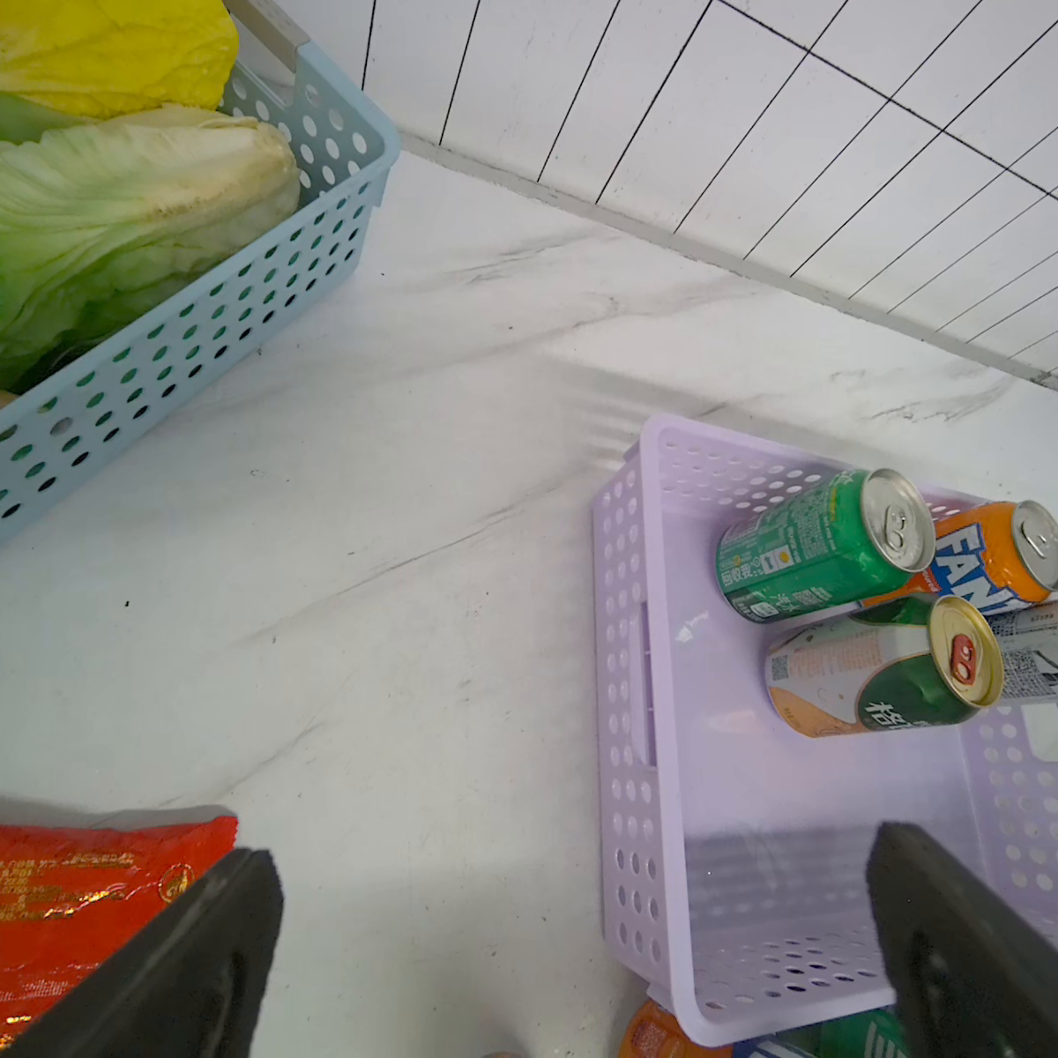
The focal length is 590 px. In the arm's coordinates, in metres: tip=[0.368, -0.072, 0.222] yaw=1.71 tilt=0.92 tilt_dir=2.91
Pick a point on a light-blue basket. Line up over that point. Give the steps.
Light-blue basket: at (102, 412)
Spot straight below the gripper: (344, 807)
Gap right in the picture ≈ -0.113 m
Gap up in the picture ≈ 0.138 m
Picture right, in the arm's axes = (cos(yaw), sin(yaw)) = (cos(1.71), sin(1.71)) = (-0.139, 0.990)
Picture up, in the arm's axes = (-sin(yaw), cos(yaw)) = (-0.990, -0.139)
Move = gap right · picture right + gap up · picture up = -0.113 · (-0.139, 0.990) + 0.138 · (-0.990, -0.139) = (-0.121, -0.131) m
Goal = tip + move = (0.368, -0.072) + (-0.121, -0.131) = (0.247, -0.203) m
Distance to move = √((-0.121)² + (-0.131)²) = 0.178 m
Lined up before the move (within 0.02 m)? 0.178 ≥ 0.02, so no
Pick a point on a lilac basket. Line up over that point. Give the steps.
Lilac basket: at (622, 697)
Spot straight below the gripper: (344, 807)
Gap right in the picture ≈ 0.125 m
Gap up in the picture ≈ 0.046 m
Picture right, in the arm's axes = (cos(yaw), sin(yaw)) = (cos(1.71), sin(1.71)) = (-0.139, 0.990)
Picture up, in the arm's axes = (-sin(yaw), cos(yaw)) = (-0.990, -0.139)
Move = gap right · picture right + gap up · picture up = 0.125 · (-0.139, 0.990) + 0.046 · (-0.990, -0.139) = (-0.063, 0.117) m
Goal = tip + move = (0.368, -0.072) + (-0.063, 0.117) = (0.305, 0.045) m
Distance to move = √((-0.063)² + 0.117²) = 0.133 m
Lined up before the move (within 0.02 m)? 0.133 ≥ 0.02, so no
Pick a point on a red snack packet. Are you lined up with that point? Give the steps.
Red snack packet: at (32, 907)
Spot straight below the gripper: (344, 807)
Gap right in the picture ≈ -0.103 m
Gap up in the picture ≈ -0.026 m
Picture right, in the arm's axes = (cos(yaw), sin(yaw)) = (cos(1.71), sin(1.71)) = (-0.139, 0.990)
Picture up, in the arm's axes = (-sin(yaw), cos(yaw)) = (-0.990, -0.139)
Move = gap right · picture right + gap up · picture up = -0.103 · (-0.139, 0.990) + (-0.026) · (-0.990, -0.139) = (0.040, -0.098) m
Goal = tip + move = (0.368, -0.072) + (0.040, -0.098) = (0.408, -0.170) m
Distance to move = √(0.040² + (-0.098)²) = 0.106 m
Lined up (within 0.02 m)? 0.106 ≥ 0.02, so no
